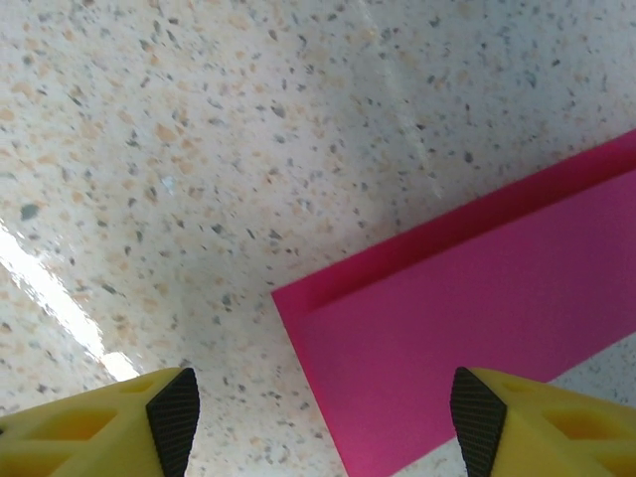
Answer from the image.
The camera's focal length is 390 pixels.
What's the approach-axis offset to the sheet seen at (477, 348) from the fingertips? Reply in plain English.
In the gripper's forward direction, the gap from the tips to the sheet seen at (477, 348) measures 0.051m.
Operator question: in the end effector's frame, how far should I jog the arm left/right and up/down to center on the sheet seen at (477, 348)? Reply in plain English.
The sideways and vertical offset from the gripper's axis to the sheet seen at (477, 348) is 0.061m right and 0.033m down.
